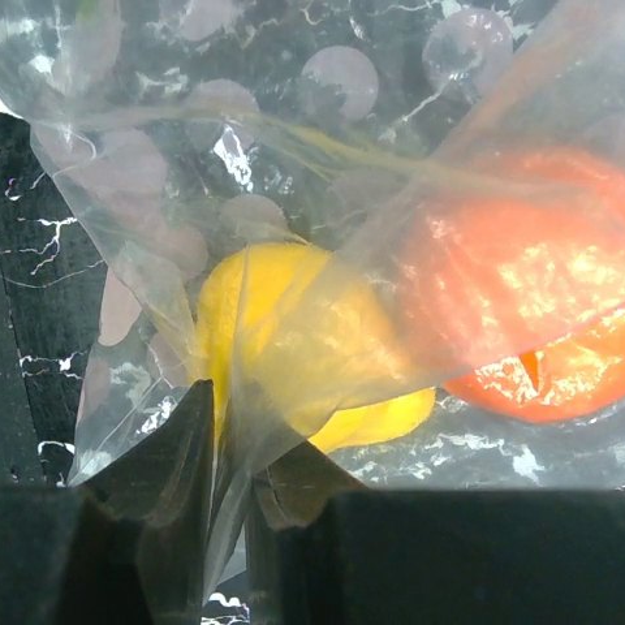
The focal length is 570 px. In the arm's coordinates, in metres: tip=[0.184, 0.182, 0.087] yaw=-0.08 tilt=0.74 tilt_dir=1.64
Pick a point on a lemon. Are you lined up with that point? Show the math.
Lemon: pixel (294, 361)
Going straight down, the gripper lands at: (252, 338)
Offset right in the picture ≈ 0.018 m
Offset up in the picture ≈ 0.004 m
Picture right, in the arm's axes = (cos(yaw), sin(yaw)) = (cos(-0.08), sin(-0.08)) = (0.997, -0.080)
Picture up, in the arm's axes = (-sin(yaw), cos(yaw)) = (0.080, 0.997)
Move = offset right × picture right + offset up × picture up = 0.018 × (0.997, -0.080) + 0.004 × (0.080, 0.997) = (0.018, 0.003) m
New position = tip + move = (0.184, 0.182) + (0.018, 0.003) = (0.202, 0.185) m
Distance to move = √(0.018² + 0.003²) = 0.018 m
Lined up (within 0.02 m)? 0.018 < 0.02, so yes
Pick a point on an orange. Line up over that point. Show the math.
Orange: pixel (541, 263)
Going straight down, the gripper lands at: (252, 338)
Offset right in the picture ≈ 0.086 m
Offset up in the picture ≈ 0.032 m
Picture right, in the arm's axes = (cos(yaw), sin(yaw)) = (cos(-0.08), sin(-0.08)) = (0.997, -0.080)
Picture up, in the arm's axes = (-sin(yaw), cos(yaw)) = (0.080, 0.997)
Move = offset right × picture right + offset up × picture up = 0.086 × (0.997, -0.080) + 0.032 × (0.080, 0.997) = (0.088, 0.025) m
New position = tip + move = (0.184, 0.182) + (0.088, 0.025) = (0.272, 0.207) m
Distance to move = √(0.088² + 0.025²) = 0.091 m
Already lined up (within 0.02 m)? 0.091 ≥ 0.02, so no
